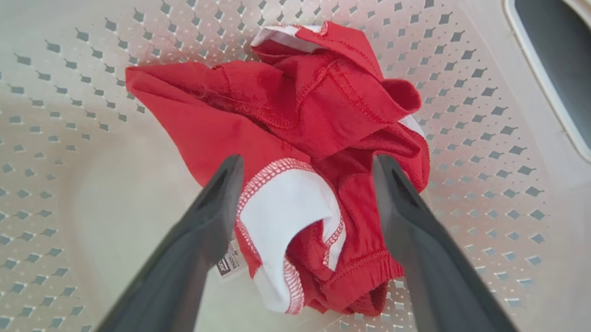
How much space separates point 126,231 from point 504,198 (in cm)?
24.2

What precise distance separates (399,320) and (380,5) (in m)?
0.19

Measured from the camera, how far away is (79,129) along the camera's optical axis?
204 mm

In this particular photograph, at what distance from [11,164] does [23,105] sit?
36mm

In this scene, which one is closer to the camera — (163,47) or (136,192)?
(163,47)

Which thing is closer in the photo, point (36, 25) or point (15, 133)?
point (36, 25)

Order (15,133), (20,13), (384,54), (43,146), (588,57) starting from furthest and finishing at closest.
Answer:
(588,57)
(384,54)
(43,146)
(15,133)
(20,13)

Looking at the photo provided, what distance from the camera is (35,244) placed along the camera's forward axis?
0.18 meters

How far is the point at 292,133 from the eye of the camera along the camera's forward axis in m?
0.18

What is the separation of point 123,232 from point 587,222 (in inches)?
10.50

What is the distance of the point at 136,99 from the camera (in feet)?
0.69

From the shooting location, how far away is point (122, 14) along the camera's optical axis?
0.15 m

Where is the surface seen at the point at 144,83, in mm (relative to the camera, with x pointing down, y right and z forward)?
(-44, -81, 173)

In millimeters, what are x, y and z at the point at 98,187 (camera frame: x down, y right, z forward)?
(14, -134, 223)

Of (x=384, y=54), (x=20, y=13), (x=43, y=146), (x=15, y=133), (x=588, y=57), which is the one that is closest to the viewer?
(x=20, y=13)

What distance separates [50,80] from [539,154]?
25.5 cm

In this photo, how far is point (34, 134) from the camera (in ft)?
0.59

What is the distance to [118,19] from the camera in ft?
0.50

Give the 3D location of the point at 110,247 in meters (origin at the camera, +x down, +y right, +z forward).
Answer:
(0.054, -0.122, 0.217)

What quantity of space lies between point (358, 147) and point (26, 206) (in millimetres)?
196

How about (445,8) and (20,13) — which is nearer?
(20,13)

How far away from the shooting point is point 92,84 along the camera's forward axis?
180mm

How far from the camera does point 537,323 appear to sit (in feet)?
0.44
